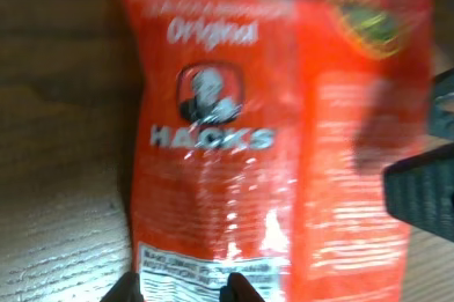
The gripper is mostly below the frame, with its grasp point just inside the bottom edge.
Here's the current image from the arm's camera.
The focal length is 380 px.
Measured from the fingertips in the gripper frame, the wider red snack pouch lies 3 centimeters right, 6 centimeters up and 4 centimeters forward.
